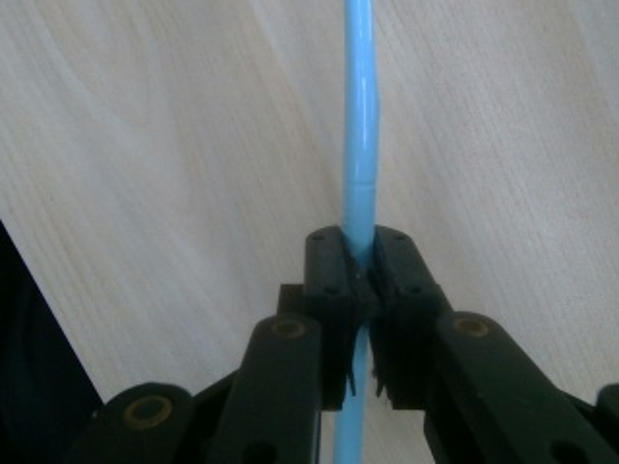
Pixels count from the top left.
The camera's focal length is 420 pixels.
From the viewpoint of this photo, the spot at pixel (254,128) is 13.1 centimeters away.
In this image, the depth of the spot at pixel (178,91) is roughly 13.2 centimeters.
The image puts the spot at pixel (227,103) at a depth of 13.1 centimeters.
The spot at pixel (538,260) has a depth from the camera of 13.1 centimeters.
Seen from the camera, the spot at pixel (31,190) lies at a depth of 14.2 centimeters.
The spot at pixel (590,95) sits 12.0 centimeters from the camera.
